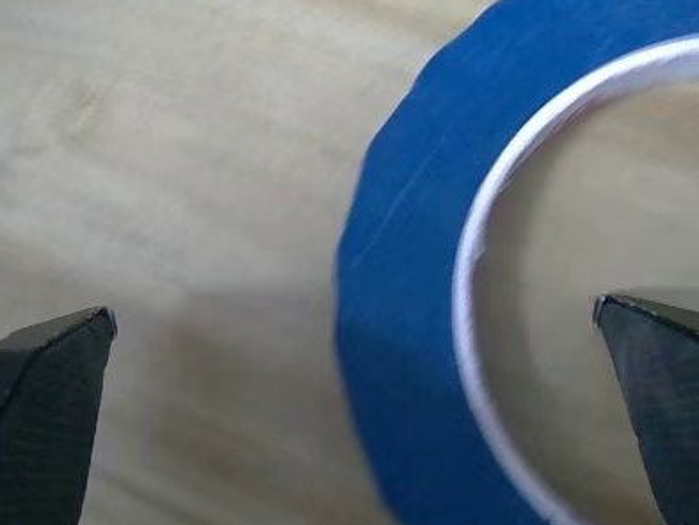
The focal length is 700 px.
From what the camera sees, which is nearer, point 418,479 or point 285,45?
point 418,479

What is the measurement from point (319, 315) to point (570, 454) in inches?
1.65

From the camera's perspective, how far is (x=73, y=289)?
11.8 cm

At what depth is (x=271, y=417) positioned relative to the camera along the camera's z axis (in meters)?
0.108

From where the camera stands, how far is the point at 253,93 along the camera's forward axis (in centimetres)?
12.1

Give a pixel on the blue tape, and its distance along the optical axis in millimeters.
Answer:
(417, 428), 101 millimeters

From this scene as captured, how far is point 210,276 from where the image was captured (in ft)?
0.378

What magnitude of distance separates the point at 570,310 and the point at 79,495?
74mm

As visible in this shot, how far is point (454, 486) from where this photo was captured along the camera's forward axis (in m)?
0.098

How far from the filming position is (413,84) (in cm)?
11.7

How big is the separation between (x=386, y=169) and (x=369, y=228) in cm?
1.0

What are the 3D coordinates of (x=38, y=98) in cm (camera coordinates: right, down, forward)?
(-5.8, -3.0, 12.6)

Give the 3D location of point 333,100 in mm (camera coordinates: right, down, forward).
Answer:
(-3, -27, 119)

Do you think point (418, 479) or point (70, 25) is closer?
point (418, 479)

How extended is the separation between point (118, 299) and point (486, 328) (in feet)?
0.200

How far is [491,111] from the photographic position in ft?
0.362

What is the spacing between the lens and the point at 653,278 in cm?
10.9
